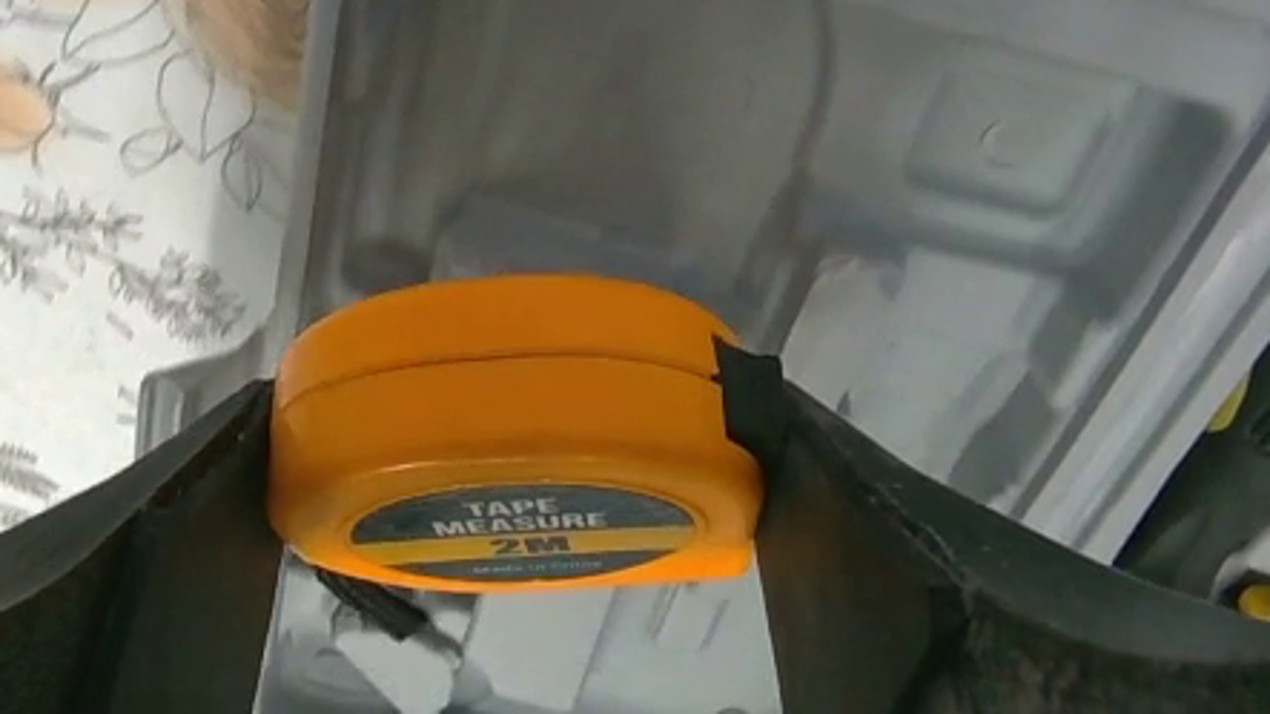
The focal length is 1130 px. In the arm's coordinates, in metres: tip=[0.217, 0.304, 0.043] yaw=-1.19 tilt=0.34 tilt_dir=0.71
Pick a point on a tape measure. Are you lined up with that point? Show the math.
Tape measure: at (480, 434)
Going straight down, the gripper lands at: (520, 408)
Error right in the picture ≈ -0.001 m
Error up in the picture ≈ 0.020 m (measured parallel to the ground, though from here the point appears below the landing spot)
Picture right, in the arm's axes = (cos(yaw), sin(yaw)) = (cos(-1.19), sin(-1.19)) = (0.372, -0.928)
Picture up, in the arm's axes = (-sin(yaw), cos(yaw)) = (0.928, 0.372)
Move = error right · picture right + error up · picture up = -0.001 · (0.372, -0.928) + 0.020 · (0.928, 0.372) = (0.018, 0.008) m
New position = tip + move = (0.217, 0.304) + (0.018, 0.008) = (0.235, 0.312) m
Distance to move = √(0.018² + 0.008²) = 0.01970 m
Lined up (within 0.02 m)? 0.01970 < 0.02, so yes
